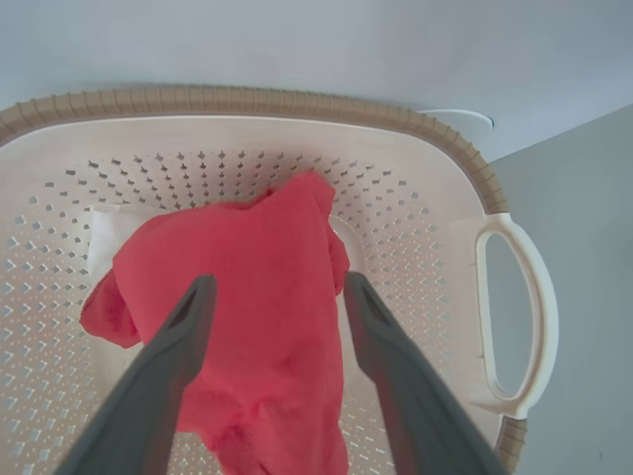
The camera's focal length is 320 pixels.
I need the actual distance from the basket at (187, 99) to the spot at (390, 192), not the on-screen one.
134 millimeters

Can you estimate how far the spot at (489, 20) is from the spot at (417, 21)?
34 millimeters

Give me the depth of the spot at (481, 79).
207 millimeters

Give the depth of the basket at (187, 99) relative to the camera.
159 millimeters

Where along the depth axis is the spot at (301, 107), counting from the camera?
187 millimeters

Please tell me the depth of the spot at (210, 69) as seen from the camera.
163 millimeters

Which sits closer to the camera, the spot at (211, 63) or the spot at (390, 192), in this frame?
the spot at (211, 63)

